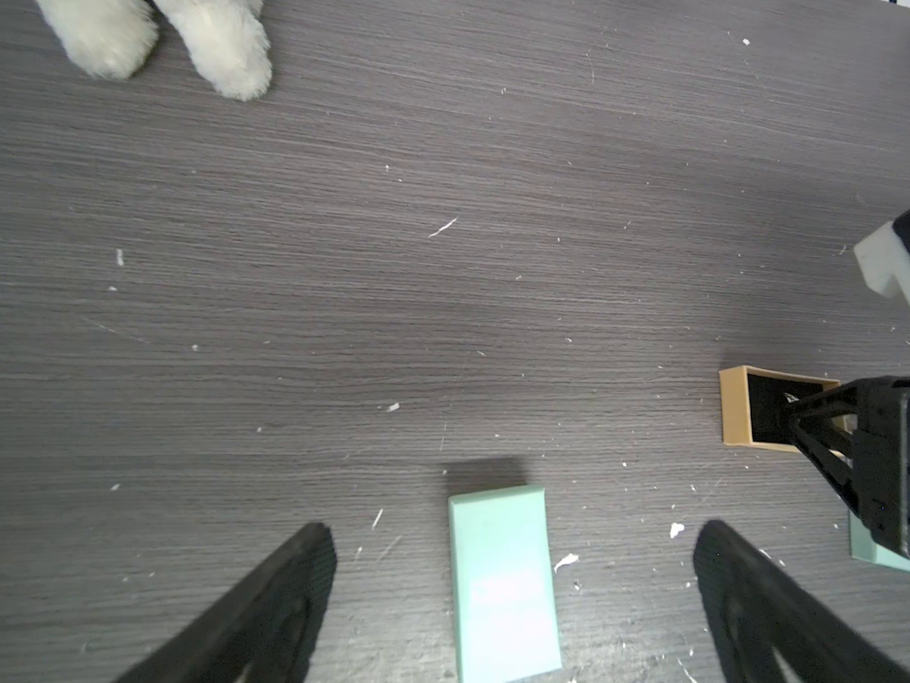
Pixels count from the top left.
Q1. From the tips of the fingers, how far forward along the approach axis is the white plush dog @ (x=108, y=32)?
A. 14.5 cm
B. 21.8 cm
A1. B. 21.8 cm

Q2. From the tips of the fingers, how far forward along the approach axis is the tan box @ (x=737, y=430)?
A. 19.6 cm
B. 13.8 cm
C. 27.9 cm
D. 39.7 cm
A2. B. 13.8 cm

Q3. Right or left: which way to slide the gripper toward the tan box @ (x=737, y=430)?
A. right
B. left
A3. A. right

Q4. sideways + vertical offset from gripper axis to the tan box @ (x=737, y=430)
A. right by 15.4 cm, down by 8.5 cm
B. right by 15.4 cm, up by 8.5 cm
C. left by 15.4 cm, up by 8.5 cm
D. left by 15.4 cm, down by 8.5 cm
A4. A. right by 15.4 cm, down by 8.5 cm

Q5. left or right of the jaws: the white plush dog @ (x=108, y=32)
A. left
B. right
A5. A. left

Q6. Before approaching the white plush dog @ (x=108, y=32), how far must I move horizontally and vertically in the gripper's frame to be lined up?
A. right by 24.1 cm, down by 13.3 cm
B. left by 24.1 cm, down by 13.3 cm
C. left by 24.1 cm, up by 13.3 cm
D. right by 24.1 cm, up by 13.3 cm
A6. C. left by 24.1 cm, up by 13.3 cm

